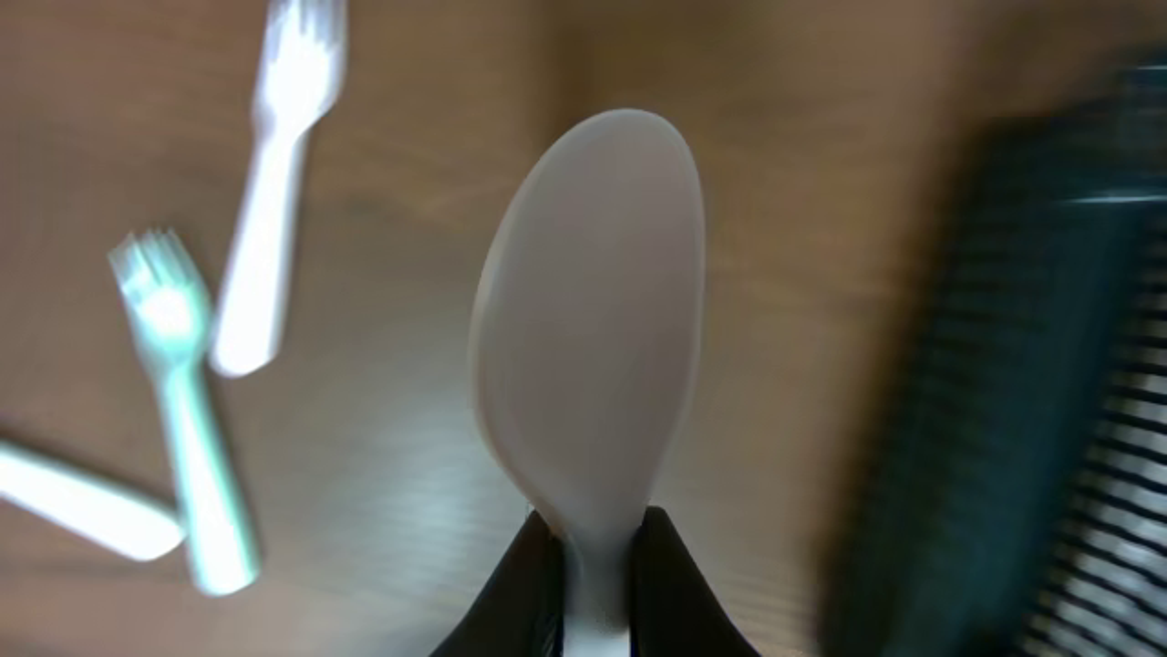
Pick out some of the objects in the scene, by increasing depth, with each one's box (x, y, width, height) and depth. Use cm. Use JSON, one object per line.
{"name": "white plastic fork", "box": [212, 0, 134, 378], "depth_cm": 25.7}
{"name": "mint green plastic fork", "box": [109, 232, 150, 363], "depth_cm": 26.0}
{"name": "white plastic handle", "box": [210, 131, 96, 247], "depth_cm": 26.1}
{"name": "white plastic handle", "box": [0, 442, 184, 118], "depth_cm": 26.7}
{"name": "black plastic basket", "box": [821, 57, 346, 600], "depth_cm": 30.1}

